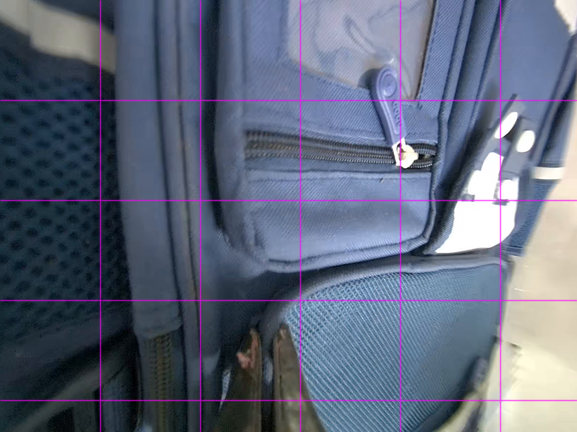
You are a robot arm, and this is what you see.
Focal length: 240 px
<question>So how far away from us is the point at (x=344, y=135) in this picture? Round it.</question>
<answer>4 inches</answer>
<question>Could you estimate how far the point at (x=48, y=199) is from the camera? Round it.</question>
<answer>2 inches</answer>
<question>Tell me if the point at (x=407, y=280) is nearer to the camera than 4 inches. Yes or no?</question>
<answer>no</answer>
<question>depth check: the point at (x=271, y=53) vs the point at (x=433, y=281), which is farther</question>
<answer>the point at (x=433, y=281)</answer>
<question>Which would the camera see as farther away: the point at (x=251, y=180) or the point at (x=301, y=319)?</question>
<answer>the point at (x=301, y=319)</answer>
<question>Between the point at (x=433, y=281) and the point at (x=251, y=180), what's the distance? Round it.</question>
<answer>5 inches</answer>
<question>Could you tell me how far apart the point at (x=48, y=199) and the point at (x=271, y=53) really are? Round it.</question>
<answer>3 inches</answer>
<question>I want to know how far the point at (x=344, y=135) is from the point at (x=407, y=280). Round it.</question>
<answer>3 inches</answer>
